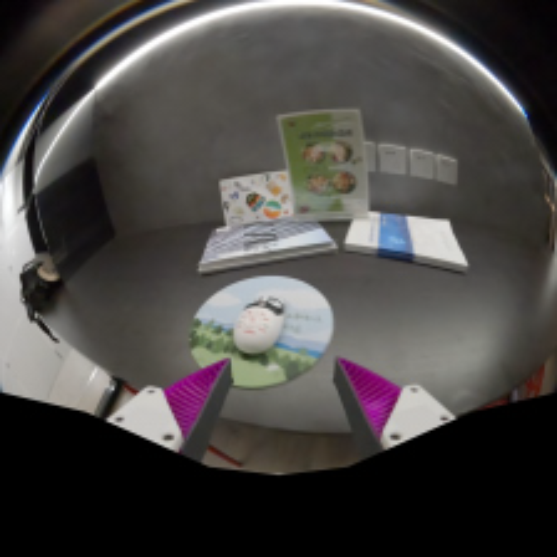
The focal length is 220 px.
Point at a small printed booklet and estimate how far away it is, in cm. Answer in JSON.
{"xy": [324, 150], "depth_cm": 47.9}
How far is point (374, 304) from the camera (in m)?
0.322
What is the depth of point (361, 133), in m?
0.426
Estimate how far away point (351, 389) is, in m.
0.105
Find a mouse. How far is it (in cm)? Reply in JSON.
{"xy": [257, 326], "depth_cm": 26.9}
